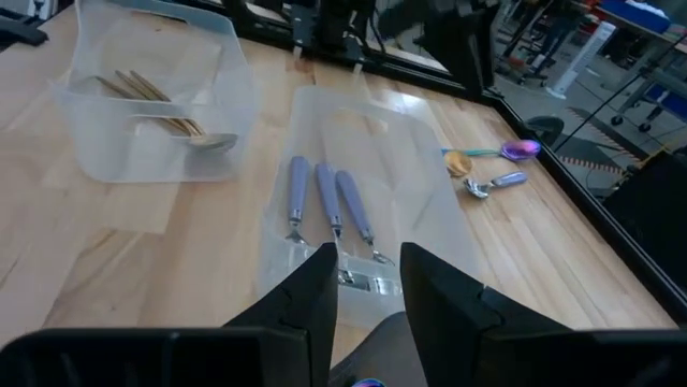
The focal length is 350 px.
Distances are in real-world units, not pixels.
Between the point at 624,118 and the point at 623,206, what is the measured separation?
9.377 ft

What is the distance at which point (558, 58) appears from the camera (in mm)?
4193

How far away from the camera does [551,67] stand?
4223 millimetres

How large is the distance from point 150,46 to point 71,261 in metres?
0.331

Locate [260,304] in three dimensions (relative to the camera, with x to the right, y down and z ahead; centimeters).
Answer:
(-1.5, 2.1, 6.6)

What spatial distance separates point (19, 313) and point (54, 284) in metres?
0.021

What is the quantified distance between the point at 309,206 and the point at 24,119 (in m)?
0.255

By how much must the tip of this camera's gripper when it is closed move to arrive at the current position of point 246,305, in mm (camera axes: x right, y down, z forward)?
(-75, 58, 132)

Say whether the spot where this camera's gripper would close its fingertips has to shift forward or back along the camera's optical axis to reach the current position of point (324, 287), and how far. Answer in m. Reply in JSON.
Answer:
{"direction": "back", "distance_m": 0.034}

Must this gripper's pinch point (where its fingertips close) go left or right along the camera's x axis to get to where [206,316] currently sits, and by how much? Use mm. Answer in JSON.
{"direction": "left", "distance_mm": 98}

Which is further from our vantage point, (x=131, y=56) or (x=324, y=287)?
(x=131, y=56)

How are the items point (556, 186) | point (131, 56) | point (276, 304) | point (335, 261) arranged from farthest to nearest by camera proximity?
point (556, 186)
point (131, 56)
point (335, 261)
point (276, 304)

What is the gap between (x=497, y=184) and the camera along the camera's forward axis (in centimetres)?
47.2

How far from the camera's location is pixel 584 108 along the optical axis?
162.94 inches

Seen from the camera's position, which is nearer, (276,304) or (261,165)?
(276,304)

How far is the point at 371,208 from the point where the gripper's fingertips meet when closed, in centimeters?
25.3

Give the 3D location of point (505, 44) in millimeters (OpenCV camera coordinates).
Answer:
(2020, -1843, 4245)

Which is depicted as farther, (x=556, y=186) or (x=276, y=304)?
(x=556, y=186)

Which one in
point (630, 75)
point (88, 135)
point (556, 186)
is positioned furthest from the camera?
point (630, 75)

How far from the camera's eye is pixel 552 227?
45.0 cm

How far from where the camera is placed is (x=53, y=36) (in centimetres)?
39.8

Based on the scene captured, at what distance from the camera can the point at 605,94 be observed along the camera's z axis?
4.324 metres

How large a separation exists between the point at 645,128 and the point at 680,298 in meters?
4.736

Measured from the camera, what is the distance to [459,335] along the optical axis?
0.068m

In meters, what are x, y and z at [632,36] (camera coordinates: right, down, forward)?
(3.373, -1.832, 3.987)

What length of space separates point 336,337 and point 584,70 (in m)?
5.487

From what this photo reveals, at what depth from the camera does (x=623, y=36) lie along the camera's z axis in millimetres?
4026
